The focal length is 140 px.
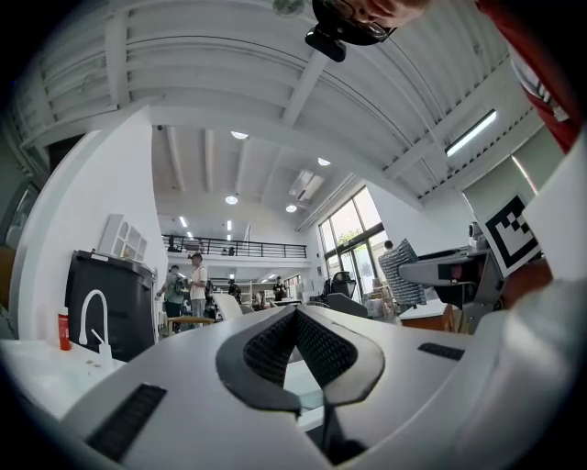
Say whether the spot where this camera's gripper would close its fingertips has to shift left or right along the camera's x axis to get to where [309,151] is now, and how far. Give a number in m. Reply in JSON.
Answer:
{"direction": "right", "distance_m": 0.178}

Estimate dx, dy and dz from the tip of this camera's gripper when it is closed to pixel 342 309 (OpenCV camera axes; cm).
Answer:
(41.8, 57.8, 97.7)

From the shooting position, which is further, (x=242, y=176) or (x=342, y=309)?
(x=242, y=176)

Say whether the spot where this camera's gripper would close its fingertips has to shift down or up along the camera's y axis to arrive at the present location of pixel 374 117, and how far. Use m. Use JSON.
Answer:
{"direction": "up", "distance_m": 1.511}

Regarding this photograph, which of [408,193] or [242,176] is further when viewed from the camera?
[242,176]

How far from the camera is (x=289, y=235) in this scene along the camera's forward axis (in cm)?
725.0

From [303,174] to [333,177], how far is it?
1.306 metres

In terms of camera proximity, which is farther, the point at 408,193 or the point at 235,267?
the point at 235,267

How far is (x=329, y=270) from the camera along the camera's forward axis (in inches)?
241.81

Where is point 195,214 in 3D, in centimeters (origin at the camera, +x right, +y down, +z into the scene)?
(-450.8, -105.4, 560.5)

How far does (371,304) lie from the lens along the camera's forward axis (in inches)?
117.61

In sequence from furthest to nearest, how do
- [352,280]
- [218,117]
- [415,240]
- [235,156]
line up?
1. [235,156]
2. [415,240]
3. [352,280]
4. [218,117]

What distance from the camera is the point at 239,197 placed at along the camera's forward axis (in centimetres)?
654.4

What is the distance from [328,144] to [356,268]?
15.200 ft

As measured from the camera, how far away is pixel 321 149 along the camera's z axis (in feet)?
4.711

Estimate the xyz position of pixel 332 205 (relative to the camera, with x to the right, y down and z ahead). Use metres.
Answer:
(1.663, -1.364, 5.712)

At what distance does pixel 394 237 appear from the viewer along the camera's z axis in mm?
3396

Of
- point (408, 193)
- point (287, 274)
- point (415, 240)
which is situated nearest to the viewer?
point (408, 193)

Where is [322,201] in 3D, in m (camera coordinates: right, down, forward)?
(1.253, -1.545, 5.834)

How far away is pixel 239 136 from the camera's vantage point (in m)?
3.192

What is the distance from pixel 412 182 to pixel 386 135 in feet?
5.087

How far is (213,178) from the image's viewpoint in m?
5.504

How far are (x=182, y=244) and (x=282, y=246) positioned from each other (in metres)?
4.696

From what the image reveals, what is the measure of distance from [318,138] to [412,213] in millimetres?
3310

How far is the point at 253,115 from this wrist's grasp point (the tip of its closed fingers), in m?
1.567

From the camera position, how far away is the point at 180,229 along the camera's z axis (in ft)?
18.102

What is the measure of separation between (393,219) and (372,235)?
0.984m
